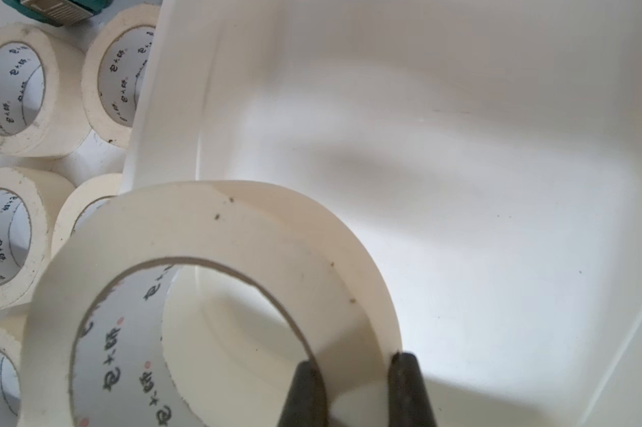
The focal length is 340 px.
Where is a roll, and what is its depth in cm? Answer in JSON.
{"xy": [21, 91], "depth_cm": 34.0}
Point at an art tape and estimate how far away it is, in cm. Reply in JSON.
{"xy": [116, 57], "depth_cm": 29.0}
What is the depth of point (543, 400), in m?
0.236
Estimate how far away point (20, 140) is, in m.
0.296
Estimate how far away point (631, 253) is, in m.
0.230
